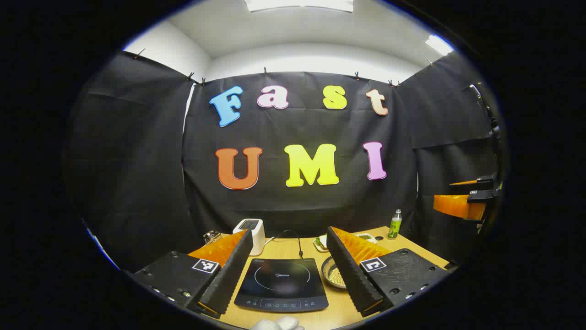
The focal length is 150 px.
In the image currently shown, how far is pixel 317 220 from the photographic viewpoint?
2.782 ft

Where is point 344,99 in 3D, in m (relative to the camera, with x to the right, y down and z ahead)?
(0.391, -0.573, 0.922)

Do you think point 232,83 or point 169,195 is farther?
point 232,83

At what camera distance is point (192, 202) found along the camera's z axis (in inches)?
32.06

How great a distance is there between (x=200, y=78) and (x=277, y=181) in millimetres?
1251

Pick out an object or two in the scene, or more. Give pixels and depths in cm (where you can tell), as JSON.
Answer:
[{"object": "induction cooktop", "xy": [281, 284]}, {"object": "small wire holder", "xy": [210, 237]}, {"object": "white toaster", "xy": [258, 239], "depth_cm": 59.4}, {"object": "table", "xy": [293, 247], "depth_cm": 66.4}, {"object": "green bottle", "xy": [394, 224], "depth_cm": 54.4}, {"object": "pot", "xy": [333, 273]}]

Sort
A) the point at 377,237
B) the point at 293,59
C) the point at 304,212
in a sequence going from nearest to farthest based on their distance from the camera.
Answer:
the point at 377,237 → the point at 304,212 → the point at 293,59

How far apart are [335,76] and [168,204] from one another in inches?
62.72

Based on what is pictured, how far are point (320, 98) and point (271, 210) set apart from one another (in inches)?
35.80

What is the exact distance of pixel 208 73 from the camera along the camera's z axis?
3.051ft

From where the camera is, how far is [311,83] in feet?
3.020

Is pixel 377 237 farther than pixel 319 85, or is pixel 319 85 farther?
pixel 319 85

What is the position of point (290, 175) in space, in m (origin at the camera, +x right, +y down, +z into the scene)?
(-0.001, 0.054, 0.886)

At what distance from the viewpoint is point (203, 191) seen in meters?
0.826

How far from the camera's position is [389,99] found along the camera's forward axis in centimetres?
86.5

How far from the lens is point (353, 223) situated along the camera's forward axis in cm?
85.4

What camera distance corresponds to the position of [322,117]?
91.2cm

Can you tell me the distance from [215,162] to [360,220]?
105.9 cm
